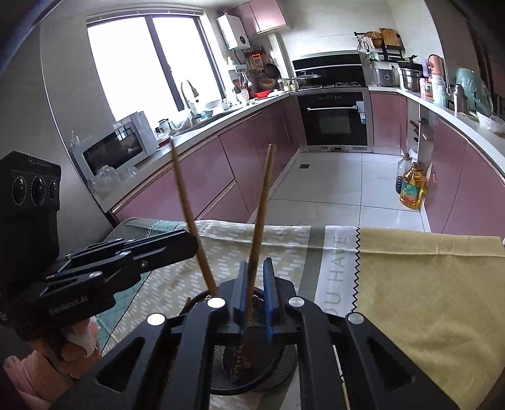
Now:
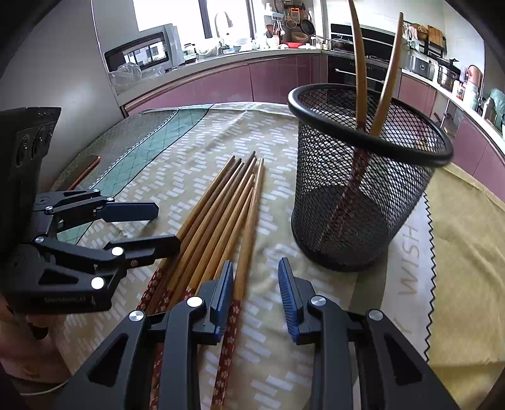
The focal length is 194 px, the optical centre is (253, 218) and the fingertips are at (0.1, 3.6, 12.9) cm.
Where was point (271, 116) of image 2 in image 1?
[218, 242]
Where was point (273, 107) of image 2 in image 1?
[220, 229]
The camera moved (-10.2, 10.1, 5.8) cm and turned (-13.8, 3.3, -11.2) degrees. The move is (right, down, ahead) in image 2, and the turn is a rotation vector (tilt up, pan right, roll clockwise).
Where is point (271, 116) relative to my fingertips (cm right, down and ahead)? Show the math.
In image 1: (218, 242)
Lens distortion: too large to triangulate
Depth ≈ 26.0 cm
Right of the camera ≈ 2.6 cm
Down from the camera ≈ -15.2 cm
Offset = (right, down, depth) − fingertips = (2.6, -15.2, 26.0) − (0.1, 3.6, 12.9) = (2.5, -18.8, 13.1) cm
Between the fingers? no
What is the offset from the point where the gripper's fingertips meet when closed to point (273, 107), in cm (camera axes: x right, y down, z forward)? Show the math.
In image 1: (220, 229)
Lens distortion: too large to triangulate
Depth ≈ 26.9 cm
Right of the camera ≈ 3.2 cm
Down from the camera ≈ -17.5 cm
Offset = (right, down, depth) − fingertips = (3.2, -17.5, 26.9) − (0.1, 3.6, 12.9) = (3.1, -21.1, 14.0) cm
Between the fingers? no
